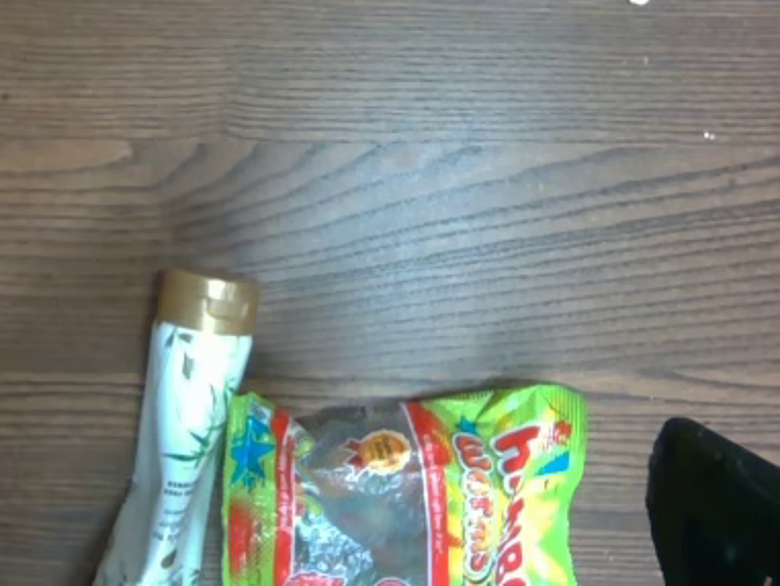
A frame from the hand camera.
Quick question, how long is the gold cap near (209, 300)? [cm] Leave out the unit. 4.5
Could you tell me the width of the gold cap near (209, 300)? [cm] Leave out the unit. 2.7
